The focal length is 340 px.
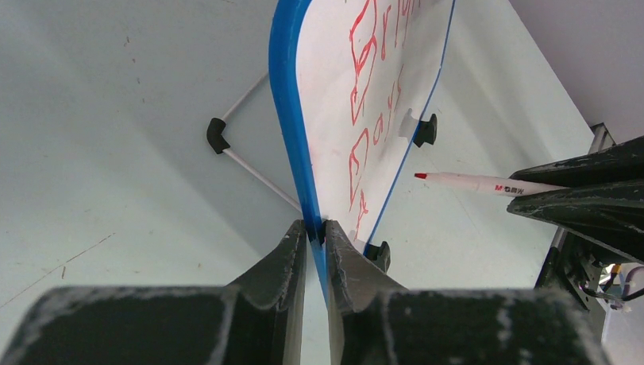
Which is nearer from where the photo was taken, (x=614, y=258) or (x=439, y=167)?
(x=439, y=167)

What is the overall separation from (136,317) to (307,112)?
0.084 meters

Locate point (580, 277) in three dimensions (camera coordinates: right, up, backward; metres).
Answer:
(0.344, -0.126, -0.449)

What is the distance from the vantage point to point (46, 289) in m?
0.179

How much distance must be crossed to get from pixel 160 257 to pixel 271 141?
0.389 ft

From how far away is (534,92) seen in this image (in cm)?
55.6

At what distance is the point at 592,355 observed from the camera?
0.096 feet

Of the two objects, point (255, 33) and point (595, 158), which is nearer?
point (595, 158)

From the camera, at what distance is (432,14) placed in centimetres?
25.7

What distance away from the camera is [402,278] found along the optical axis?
30.2 cm

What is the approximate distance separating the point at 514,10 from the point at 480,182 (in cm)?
58.3

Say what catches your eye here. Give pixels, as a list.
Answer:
- wire stand (217, 137)

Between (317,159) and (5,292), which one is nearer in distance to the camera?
(317,159)

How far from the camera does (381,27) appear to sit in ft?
0.491

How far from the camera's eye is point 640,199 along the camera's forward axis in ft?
0.521

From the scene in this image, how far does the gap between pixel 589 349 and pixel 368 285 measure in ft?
0.166

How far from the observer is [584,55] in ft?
1.980

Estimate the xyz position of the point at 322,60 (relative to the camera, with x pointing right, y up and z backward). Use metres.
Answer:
(0.000, 0.038, -0.106)
